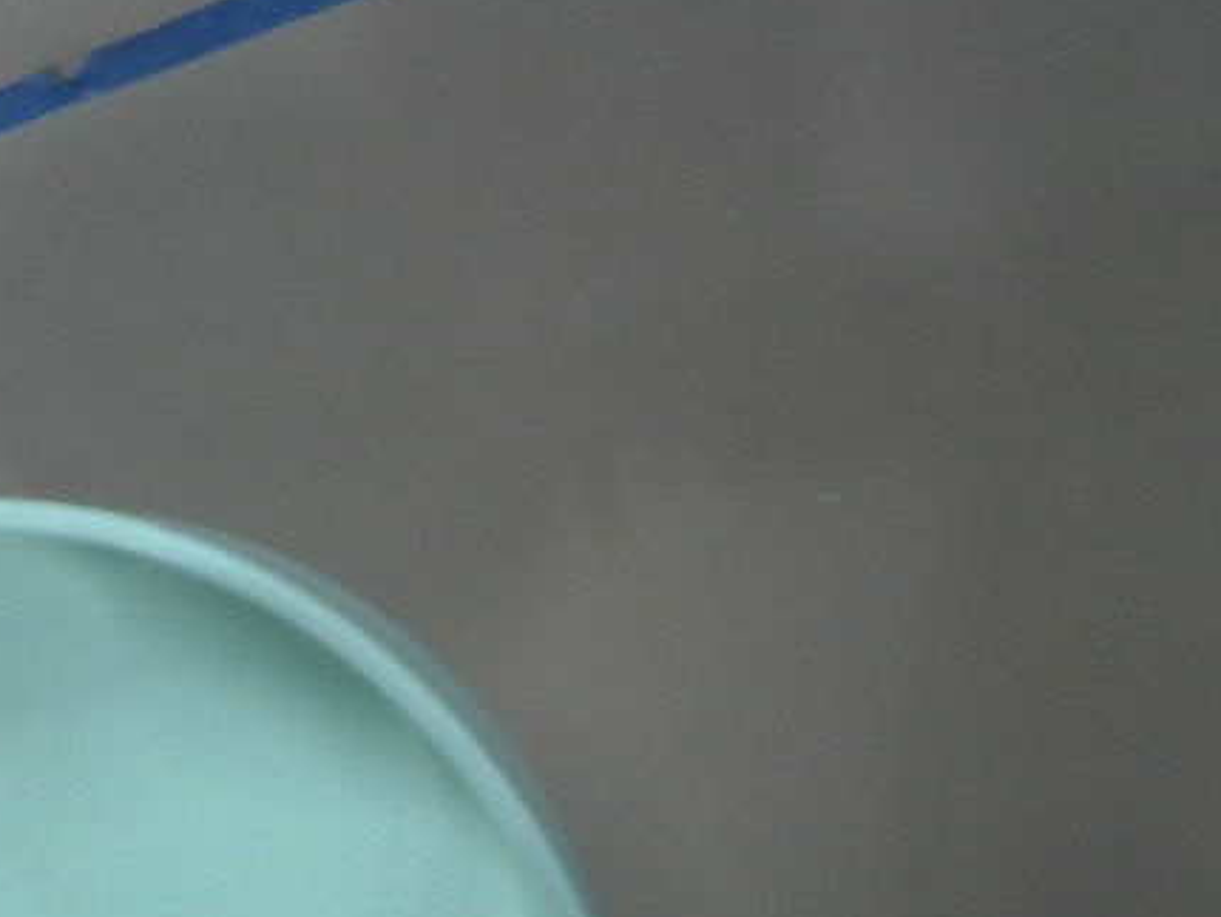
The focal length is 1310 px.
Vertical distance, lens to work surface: 248mm.
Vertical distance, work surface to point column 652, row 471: 0mm.
